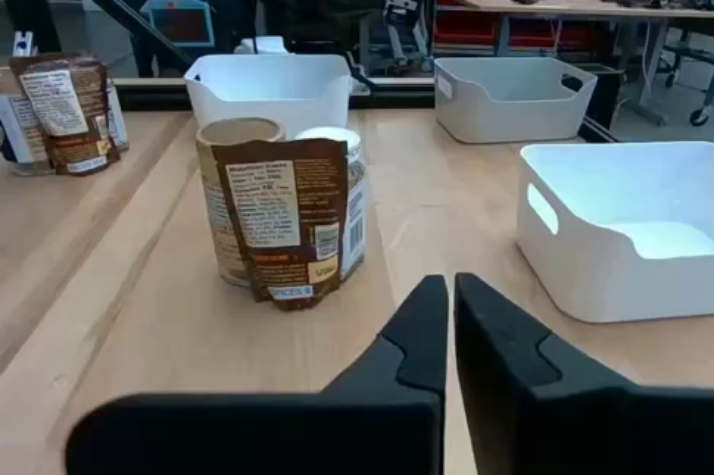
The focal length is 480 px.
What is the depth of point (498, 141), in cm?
61.7
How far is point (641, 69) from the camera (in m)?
3.975
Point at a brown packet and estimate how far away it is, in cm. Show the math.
Position in the image: (284, 178)
Endpoints: (235, 226), (342, 223)
Size in pixels = √((342 - 235)² + (226 - 223)²) = 107 px
Actual size ≈ 7.0 cm
Depth = focal length × actual size / size in pixels = 480 × 7.0 / 107 = 31.4 cm
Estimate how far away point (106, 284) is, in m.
0.346
